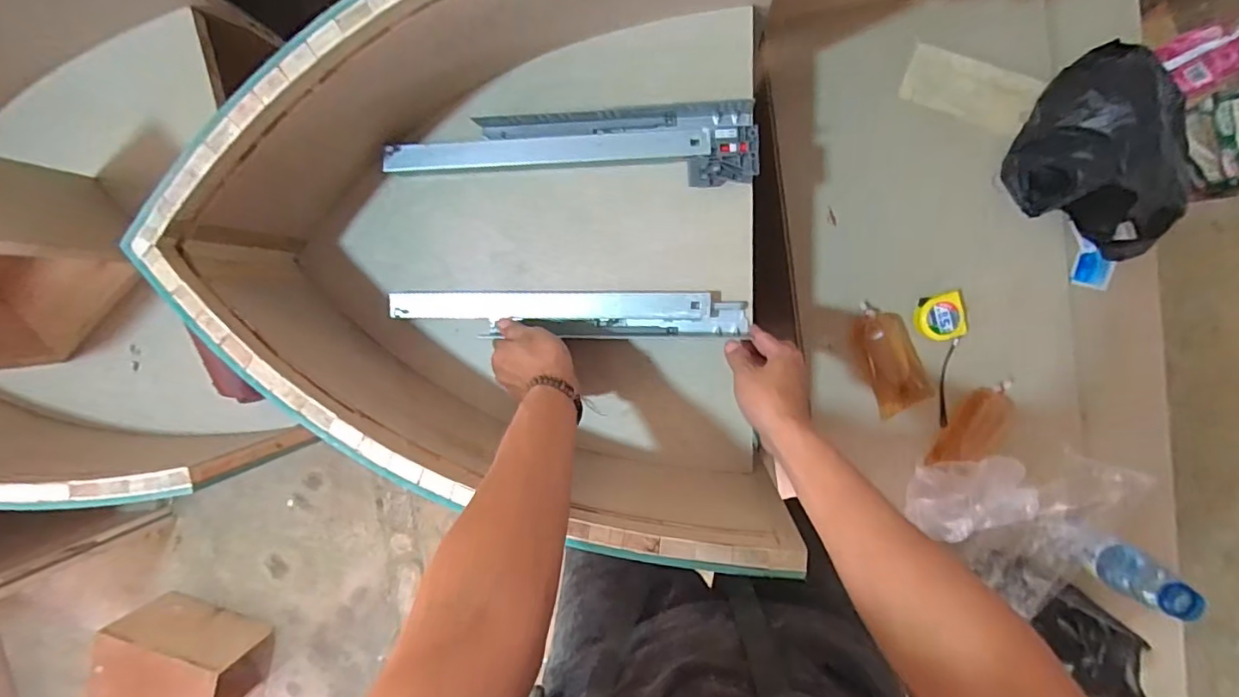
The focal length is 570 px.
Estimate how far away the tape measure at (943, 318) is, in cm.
85.9
